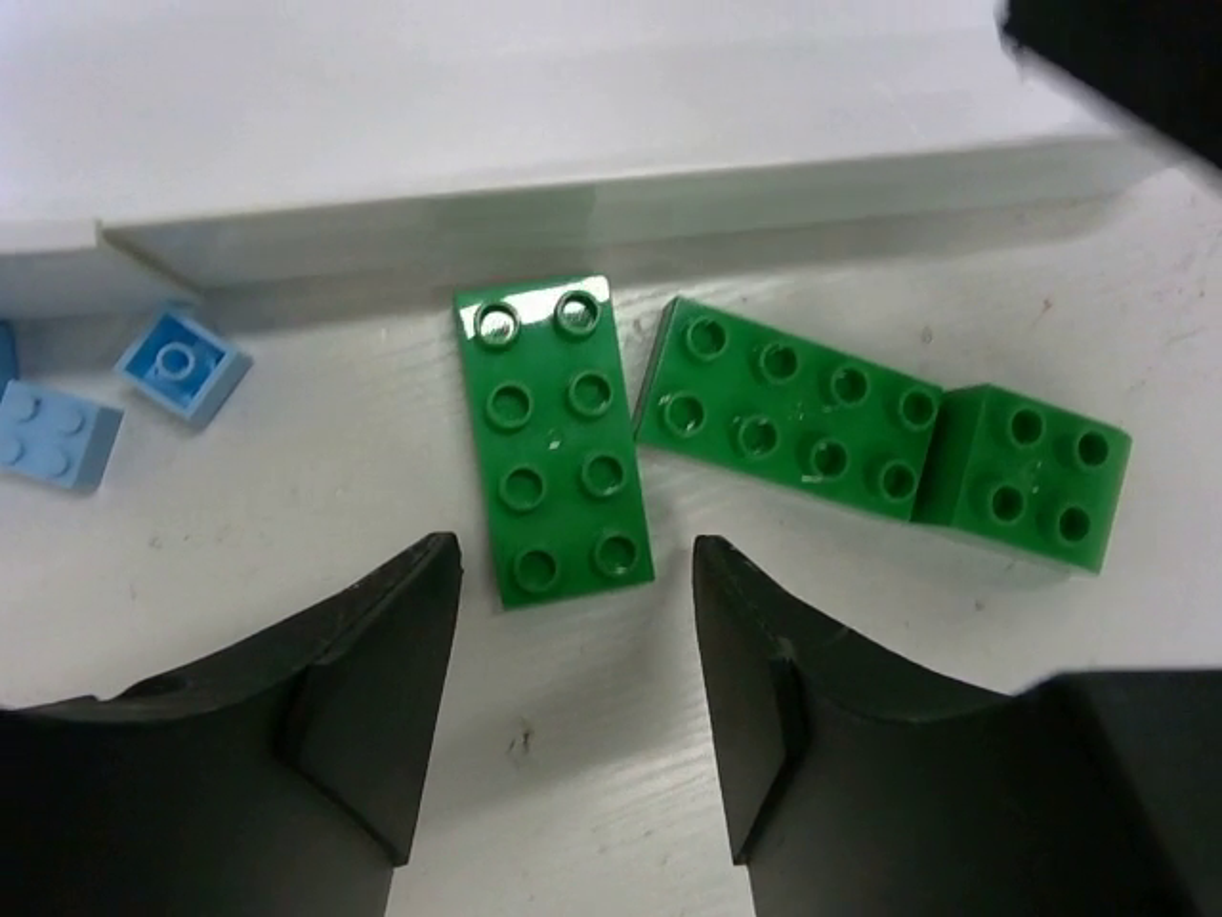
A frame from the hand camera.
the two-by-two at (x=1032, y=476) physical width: 4 cm
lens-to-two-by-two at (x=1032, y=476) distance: 15 cm
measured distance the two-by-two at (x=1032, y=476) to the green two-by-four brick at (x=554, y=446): 10 cm
